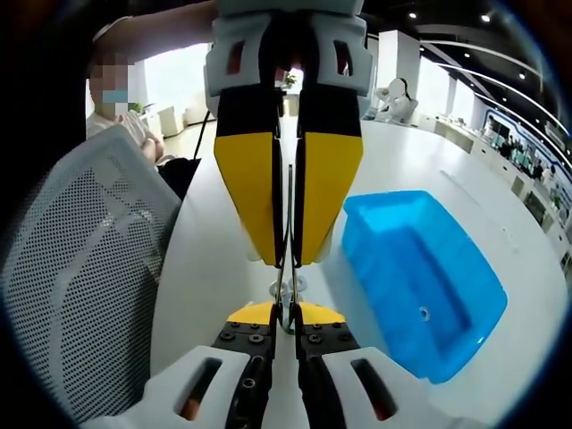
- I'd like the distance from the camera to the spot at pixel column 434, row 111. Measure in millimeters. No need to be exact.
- roughly 2986 millimetres
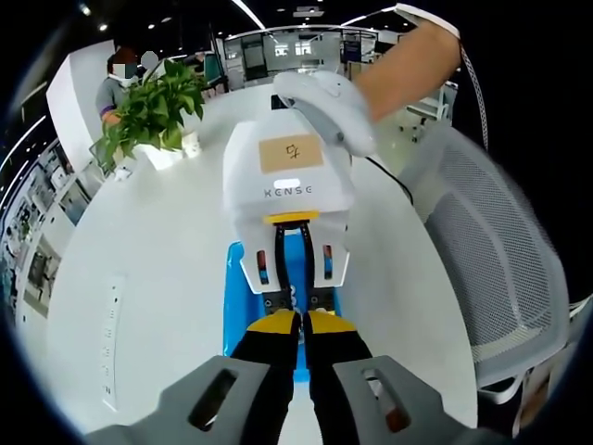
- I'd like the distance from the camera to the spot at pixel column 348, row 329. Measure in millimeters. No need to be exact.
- roughly 81 millimetres
